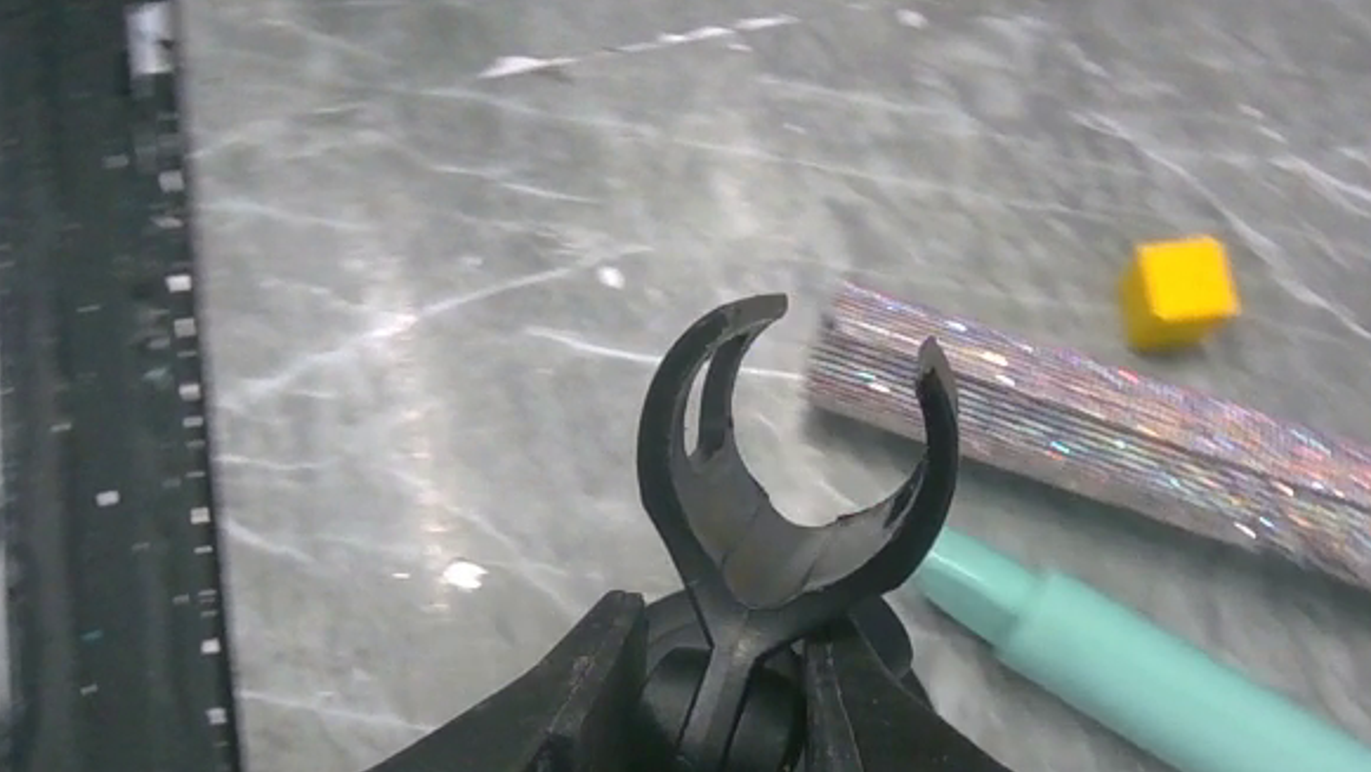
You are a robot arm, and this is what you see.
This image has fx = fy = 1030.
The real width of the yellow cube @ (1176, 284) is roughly 32 millimetres.
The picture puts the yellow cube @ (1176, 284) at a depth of 309 millimetres.
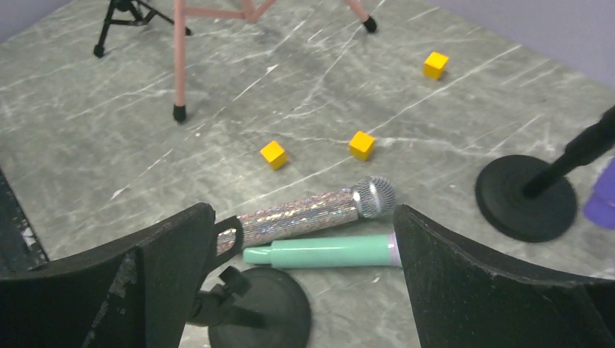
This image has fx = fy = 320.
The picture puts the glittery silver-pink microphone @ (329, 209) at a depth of 361 millimetres.
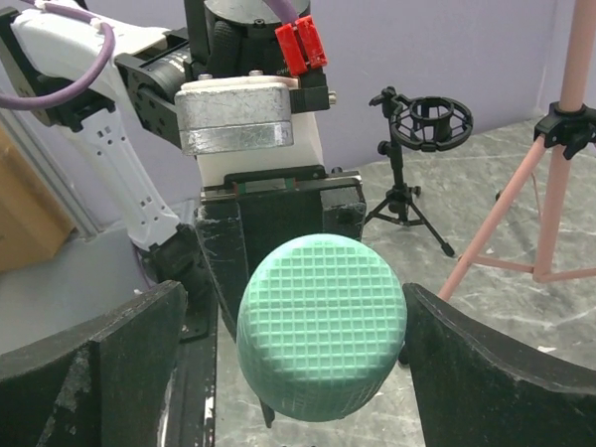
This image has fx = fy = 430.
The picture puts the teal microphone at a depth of 98 millimetres.
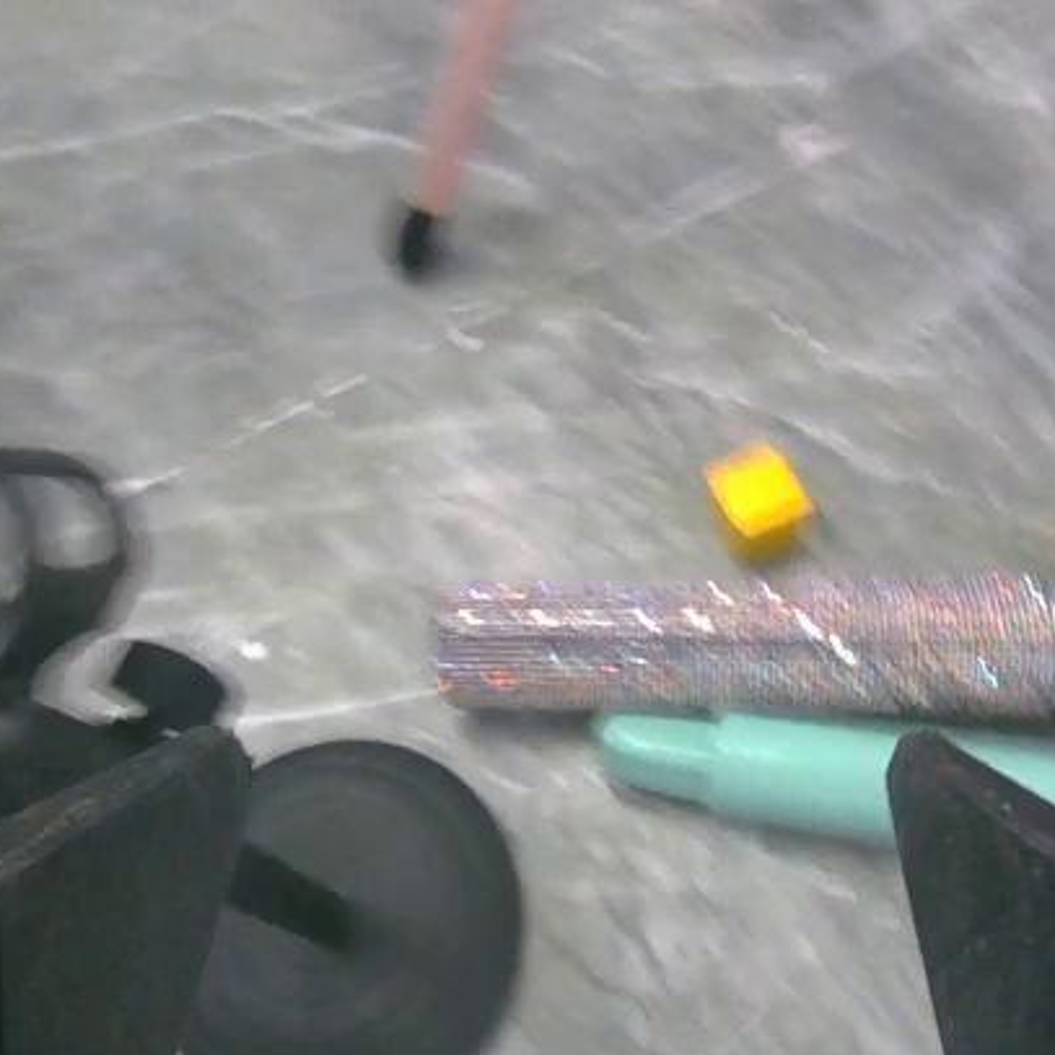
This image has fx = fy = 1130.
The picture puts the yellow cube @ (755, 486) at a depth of 370 millimetres.
